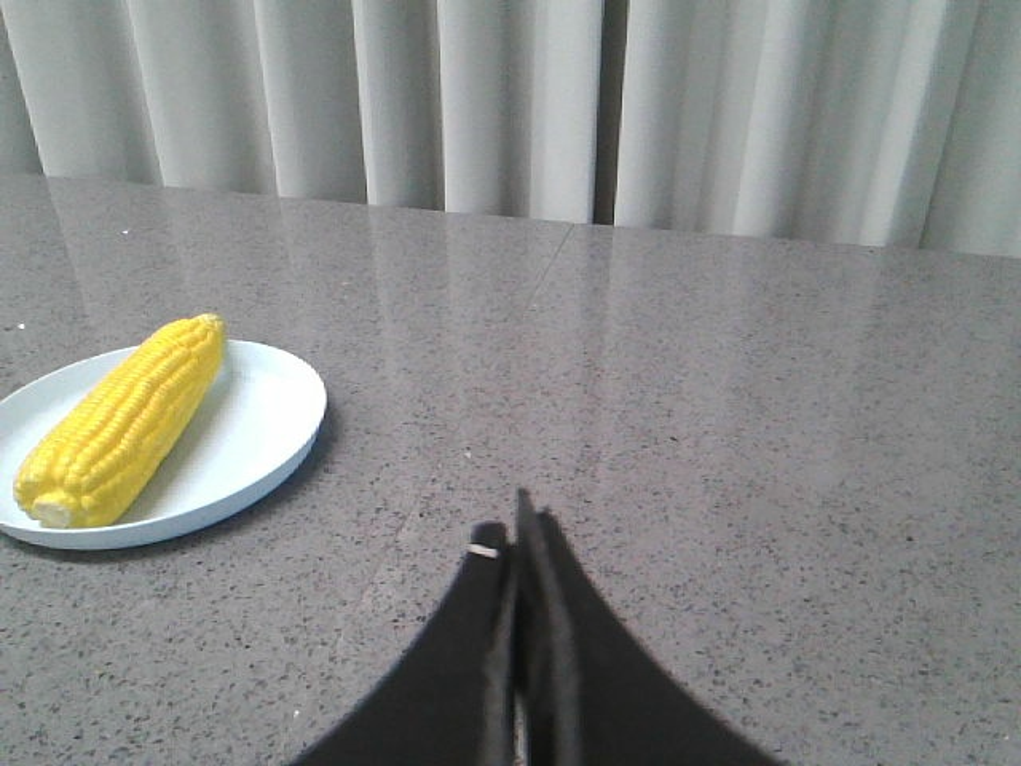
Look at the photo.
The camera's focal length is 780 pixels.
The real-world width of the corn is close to 5 cm.
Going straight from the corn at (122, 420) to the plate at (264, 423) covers 8 cm.
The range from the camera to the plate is 46 cm.
